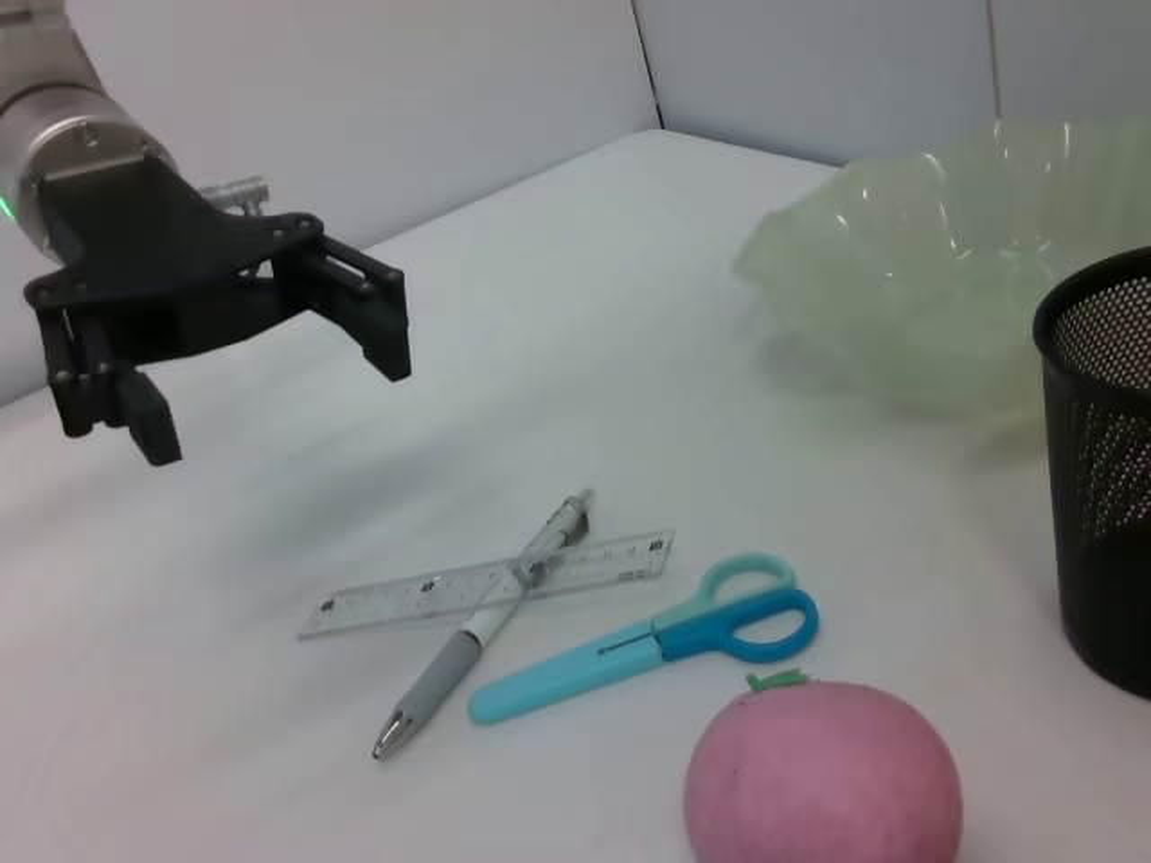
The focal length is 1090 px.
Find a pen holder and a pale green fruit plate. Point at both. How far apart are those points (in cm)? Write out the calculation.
Pen holder: pixel (1092, 324), depth ≈ 31.1 cm
Pale green fruit plate: pixel (912, 268), depth ≈ 54.7 cm
Gap across the image ≈ 5.5 cm
Depth gap = 54.7 − 31.1 = 23.6 cm
Total distance = √(gap across the image² + depth gap²) = √(5.5² + 23.6²) = 24.2 cm
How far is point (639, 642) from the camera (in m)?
0.373
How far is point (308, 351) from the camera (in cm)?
70.6
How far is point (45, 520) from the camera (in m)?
0.598
